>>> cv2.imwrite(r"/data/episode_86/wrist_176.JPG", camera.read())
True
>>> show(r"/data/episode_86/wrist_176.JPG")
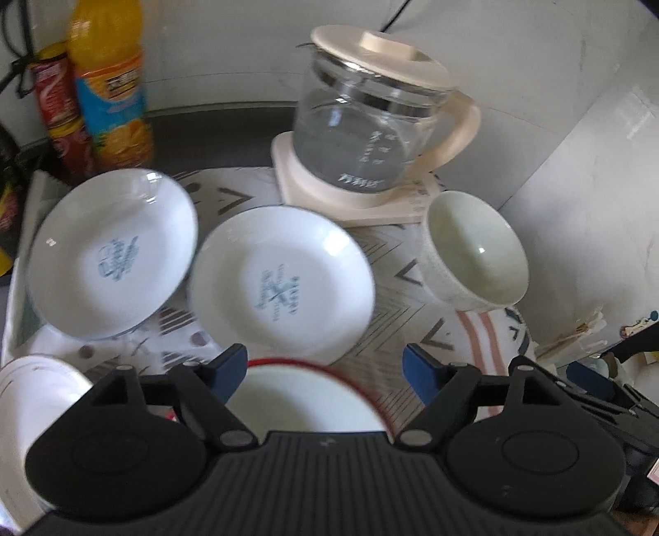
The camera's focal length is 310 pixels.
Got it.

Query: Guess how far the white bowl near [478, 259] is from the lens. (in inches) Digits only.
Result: 14.8
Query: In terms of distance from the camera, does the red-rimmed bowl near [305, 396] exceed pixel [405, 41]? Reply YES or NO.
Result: NO
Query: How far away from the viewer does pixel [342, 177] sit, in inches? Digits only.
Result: 12.2
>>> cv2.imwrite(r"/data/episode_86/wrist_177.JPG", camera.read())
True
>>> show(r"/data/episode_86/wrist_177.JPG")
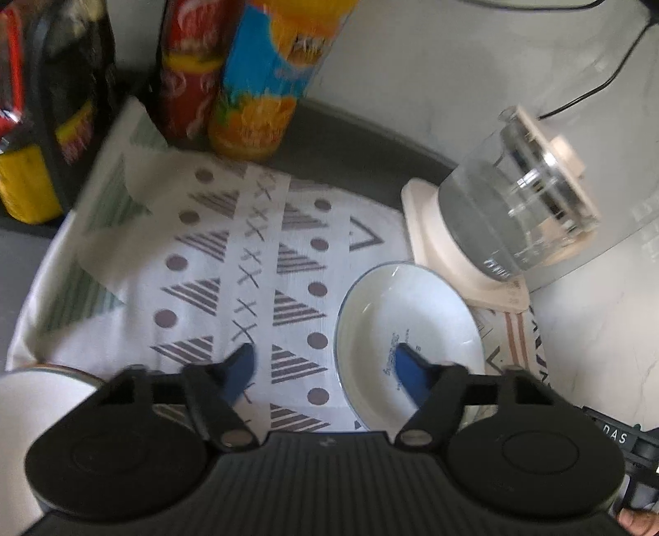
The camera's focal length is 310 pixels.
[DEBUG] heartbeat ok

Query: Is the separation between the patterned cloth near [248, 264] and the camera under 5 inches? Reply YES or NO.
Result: NO
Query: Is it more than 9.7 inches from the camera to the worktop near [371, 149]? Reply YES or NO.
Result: YES
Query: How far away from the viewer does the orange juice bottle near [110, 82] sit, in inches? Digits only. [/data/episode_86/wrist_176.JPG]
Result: 8.0
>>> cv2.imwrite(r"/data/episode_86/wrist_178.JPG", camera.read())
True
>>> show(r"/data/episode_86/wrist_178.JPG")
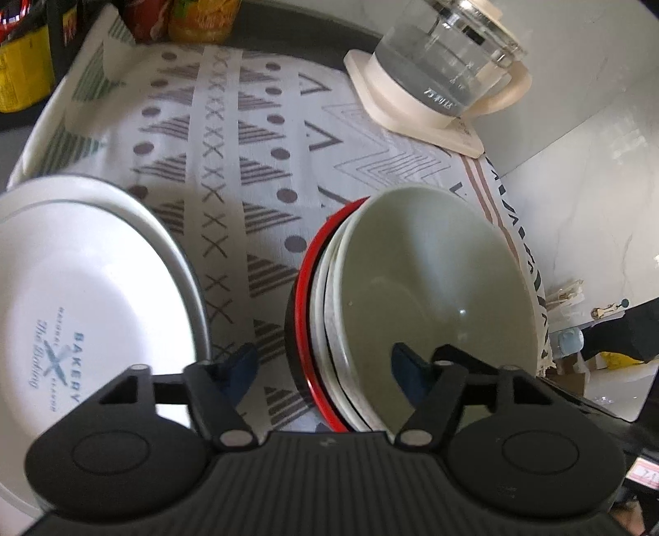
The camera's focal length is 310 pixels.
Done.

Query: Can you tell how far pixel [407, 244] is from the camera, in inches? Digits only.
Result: 7.7
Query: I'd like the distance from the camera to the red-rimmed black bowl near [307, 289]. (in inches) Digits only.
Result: 5.5
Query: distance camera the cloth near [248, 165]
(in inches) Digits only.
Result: 9.6
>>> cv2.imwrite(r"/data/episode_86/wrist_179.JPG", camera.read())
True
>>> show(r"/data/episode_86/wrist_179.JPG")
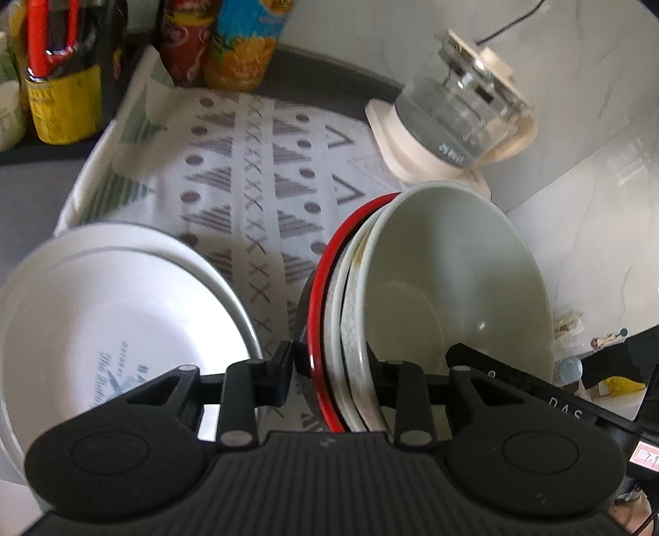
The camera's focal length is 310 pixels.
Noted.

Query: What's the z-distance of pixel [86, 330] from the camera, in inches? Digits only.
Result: 6.7
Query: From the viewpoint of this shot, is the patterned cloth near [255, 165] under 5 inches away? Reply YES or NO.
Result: NO
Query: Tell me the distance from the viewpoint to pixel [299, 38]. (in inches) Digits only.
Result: 13.6
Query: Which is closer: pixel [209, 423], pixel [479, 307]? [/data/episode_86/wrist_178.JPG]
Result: pixel [209, 423]
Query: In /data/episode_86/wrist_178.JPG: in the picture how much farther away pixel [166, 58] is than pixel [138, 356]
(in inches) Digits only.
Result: 3.3
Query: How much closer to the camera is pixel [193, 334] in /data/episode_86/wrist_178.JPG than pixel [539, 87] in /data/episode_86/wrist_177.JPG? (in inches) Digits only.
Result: 5.0
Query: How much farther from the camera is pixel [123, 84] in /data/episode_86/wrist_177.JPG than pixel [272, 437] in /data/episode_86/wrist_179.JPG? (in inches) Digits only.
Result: 5.7
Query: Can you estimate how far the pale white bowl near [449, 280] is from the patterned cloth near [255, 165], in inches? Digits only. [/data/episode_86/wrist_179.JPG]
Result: 8.7
